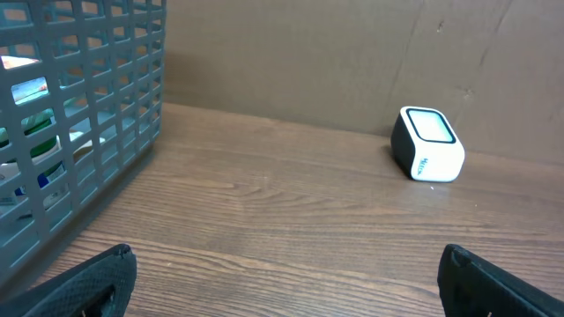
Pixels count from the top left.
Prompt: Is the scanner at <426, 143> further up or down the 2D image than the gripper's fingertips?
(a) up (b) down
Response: a

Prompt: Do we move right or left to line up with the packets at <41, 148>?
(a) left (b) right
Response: a

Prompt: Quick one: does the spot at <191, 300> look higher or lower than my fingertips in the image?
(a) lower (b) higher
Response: a

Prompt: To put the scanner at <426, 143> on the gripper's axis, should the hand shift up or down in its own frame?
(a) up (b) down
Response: b

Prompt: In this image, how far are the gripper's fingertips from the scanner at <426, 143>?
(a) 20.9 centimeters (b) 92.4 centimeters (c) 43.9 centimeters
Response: c

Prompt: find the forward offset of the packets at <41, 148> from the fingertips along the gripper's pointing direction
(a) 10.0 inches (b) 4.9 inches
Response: b

